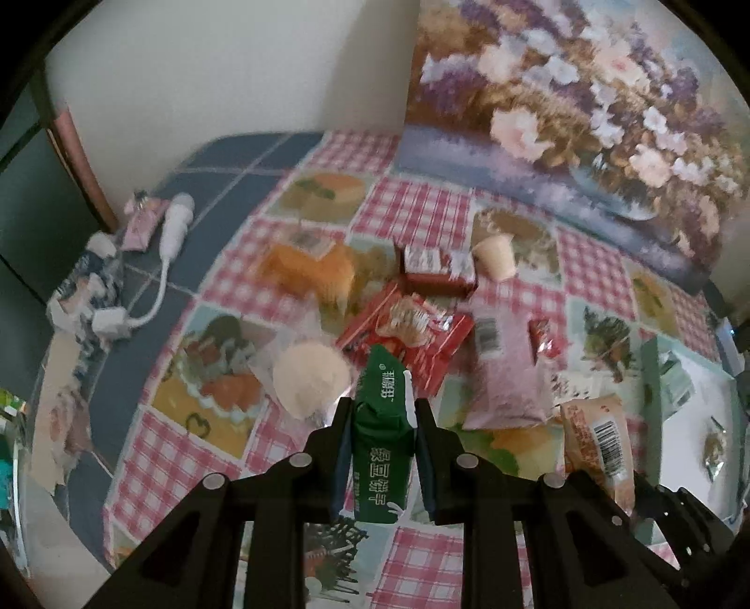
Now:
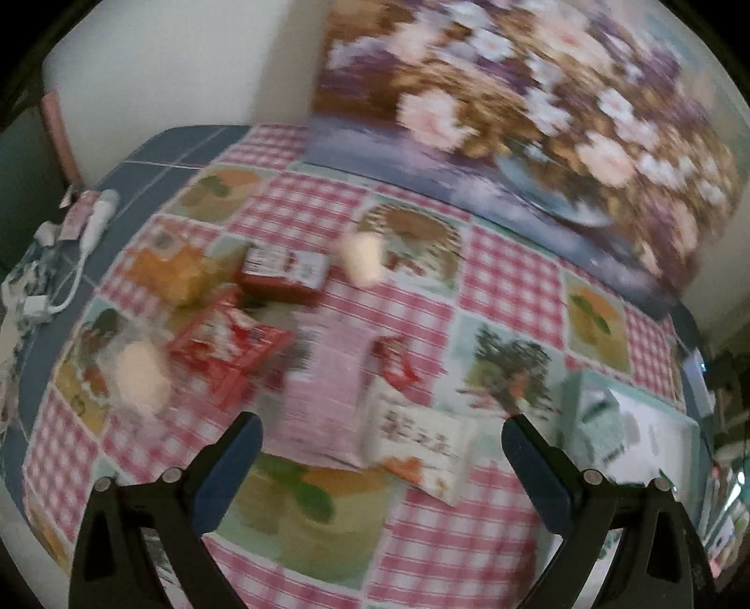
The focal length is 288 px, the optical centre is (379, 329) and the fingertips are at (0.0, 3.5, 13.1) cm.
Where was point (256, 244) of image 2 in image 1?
[391, 244]
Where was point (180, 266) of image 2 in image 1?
[336, 263]
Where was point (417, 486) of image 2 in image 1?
[577, 432]
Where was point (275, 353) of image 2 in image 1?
[462, 339]
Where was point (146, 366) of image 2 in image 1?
[334, 366]
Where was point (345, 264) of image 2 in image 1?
[486, 261]
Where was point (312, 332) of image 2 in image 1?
[488, 319]
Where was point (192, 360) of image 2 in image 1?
[376, 354]
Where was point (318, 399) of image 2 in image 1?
[514, 371]
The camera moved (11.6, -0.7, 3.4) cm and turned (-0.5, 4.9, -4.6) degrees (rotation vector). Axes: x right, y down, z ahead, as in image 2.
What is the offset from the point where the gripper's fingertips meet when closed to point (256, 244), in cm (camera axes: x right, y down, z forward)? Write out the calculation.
Match in image 1: (391, 244)
Lens distortion: too large to triangulate
Estimated depth ≈ 26.0 cm
Right of the camera ≈ -12.2 cm
Down from the camera ≈ -8.4 cm
Offset = (right, down, depth) - fingertips = (-12.2, -8.4, 26.0) - (0.0, 3.5, 13.1) = (-12.2, -11.9, 12.9) cm
Would closing now pinch that exact spot? no
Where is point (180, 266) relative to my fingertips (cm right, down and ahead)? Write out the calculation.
Match in image 1: (336, 263)
Lens distortion: too large to triangulate
Estimated depth ≈ 19.2 cm
Right of the camera ≈ -16.4 cm
Down from the camera ≈ -5.2 cm
Offset = (right, down, depth) - fingertips = (-16.4, -5.2, 19.2) - (0.0, 3.5, 13.1) = (-16.4, -8.7, 6.1) cm
Would closing now pinch that exact spot? no
